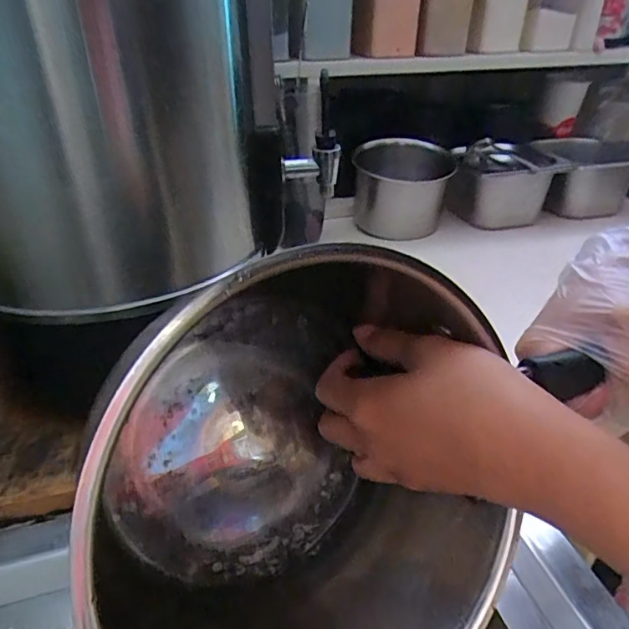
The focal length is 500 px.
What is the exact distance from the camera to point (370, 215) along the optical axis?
30.01 inches

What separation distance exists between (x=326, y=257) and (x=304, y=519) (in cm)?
17.6

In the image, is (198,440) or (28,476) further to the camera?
(28,476)

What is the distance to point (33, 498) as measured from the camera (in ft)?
1.156

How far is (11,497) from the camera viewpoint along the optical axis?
35.2cm

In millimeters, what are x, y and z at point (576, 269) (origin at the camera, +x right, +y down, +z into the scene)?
(154, -26, 297)

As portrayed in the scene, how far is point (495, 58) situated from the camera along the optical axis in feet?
2.635

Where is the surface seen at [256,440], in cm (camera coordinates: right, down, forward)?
(-3.2, 6.9, 27.5)

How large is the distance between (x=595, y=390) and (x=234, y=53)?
30.3 cm

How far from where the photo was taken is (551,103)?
35.98 inches

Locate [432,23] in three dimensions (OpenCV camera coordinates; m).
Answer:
(0.170, -0.421, 0.729)

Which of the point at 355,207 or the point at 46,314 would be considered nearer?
the point at 46,314

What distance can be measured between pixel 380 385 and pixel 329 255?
7.6 cm

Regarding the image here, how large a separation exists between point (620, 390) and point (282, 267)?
0.644 feet

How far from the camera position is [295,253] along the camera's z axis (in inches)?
6.75

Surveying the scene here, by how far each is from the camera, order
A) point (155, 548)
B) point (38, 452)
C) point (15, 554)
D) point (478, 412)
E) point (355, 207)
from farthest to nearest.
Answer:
point (355, 207), point (38, 452), point (15, 554), point (155, 548), point (478, 412)

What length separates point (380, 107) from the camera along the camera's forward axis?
2.556ft

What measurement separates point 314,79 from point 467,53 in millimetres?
262

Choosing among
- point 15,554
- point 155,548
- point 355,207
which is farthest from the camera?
point 355,207

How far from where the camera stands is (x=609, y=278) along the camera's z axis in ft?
0.911

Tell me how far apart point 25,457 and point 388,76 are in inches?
27.19

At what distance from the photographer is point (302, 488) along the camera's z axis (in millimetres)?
288

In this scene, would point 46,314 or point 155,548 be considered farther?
point 46,314
